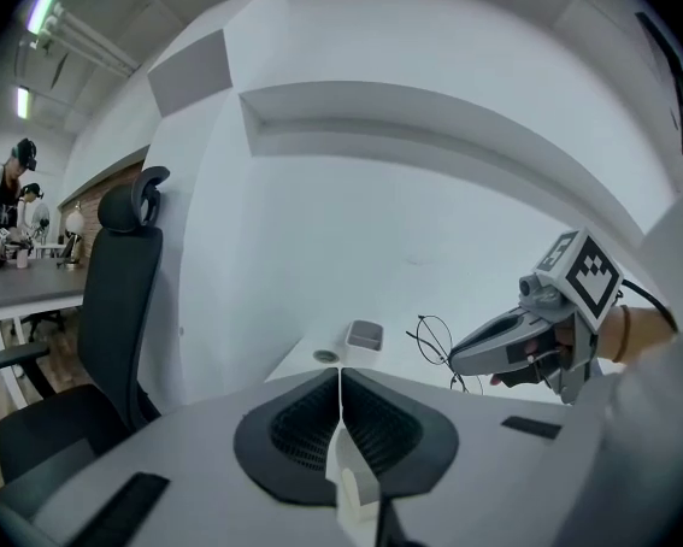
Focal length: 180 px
Q1. What distance separates pixel 446,274 from the camera (centimetres)? A rough figure will do.
A1. Depth: 48 centimeters.

Q2. How do pixel 399,174 and pixel 243,436 compare, which is closer to the camera?
A2. Pixel 243,436, it seems.

Q3. Compute the depth of pixel 355,264 in camera coordinates. Use centimetres. A rough figure will do.
A3. Estimated at 51 centimeters.

Q4. What is the direct line distance between pixel 380,368 and pixel 428,158 (centimetres)? A rough figure will do.
A4. approx 62 centimeters

Q5. Guess how far pixel 380,368 is from the lens. Use centimetres. A rough figure will do.
A5. Looks like 42 centimeters.

